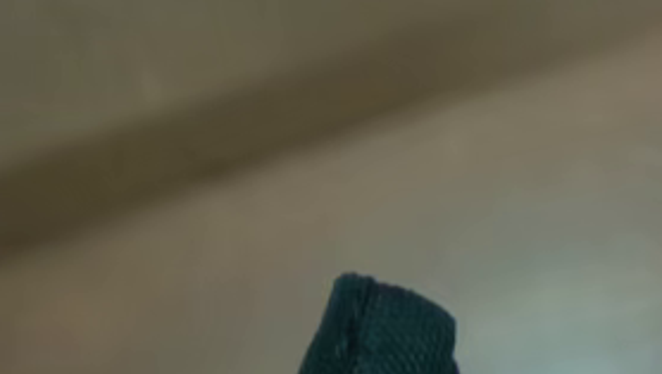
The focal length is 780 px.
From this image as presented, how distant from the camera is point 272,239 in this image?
0.50m

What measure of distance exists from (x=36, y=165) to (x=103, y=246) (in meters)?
0.10

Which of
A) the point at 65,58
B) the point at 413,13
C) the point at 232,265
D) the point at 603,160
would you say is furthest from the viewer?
the point at 232,265

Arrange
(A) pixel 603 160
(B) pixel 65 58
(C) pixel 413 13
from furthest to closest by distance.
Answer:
(A) pixel 603 160, (C) pixel 413 13, (B) pixel 65 58

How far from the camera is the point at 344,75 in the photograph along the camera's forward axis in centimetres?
44.8

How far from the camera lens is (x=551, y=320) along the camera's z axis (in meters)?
0.42

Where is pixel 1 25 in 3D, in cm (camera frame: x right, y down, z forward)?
(-15.1, -7.4, 35.7)

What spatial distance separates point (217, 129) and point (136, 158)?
5.3 cm

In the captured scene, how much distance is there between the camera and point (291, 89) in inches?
17.65

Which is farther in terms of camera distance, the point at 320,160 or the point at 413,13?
the point at 320,160

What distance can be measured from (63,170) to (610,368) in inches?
13.13

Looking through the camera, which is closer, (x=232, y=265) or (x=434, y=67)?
(x=434, y=67)

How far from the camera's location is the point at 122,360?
0.49 m

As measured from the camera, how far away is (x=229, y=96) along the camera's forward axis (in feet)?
1.45

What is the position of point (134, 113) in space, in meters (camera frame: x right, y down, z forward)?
(-0.110, -0.041, 0.435)

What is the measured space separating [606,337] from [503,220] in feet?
0.29

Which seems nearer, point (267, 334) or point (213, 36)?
point (213, 36)

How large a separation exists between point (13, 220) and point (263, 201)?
163mm

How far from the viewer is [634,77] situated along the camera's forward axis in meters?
0.47

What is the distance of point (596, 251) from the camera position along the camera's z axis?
434mm

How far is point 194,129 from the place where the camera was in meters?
0.46

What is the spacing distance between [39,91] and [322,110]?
6.43 inches

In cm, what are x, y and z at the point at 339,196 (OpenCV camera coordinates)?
(0.6, 0.6, 49.8)
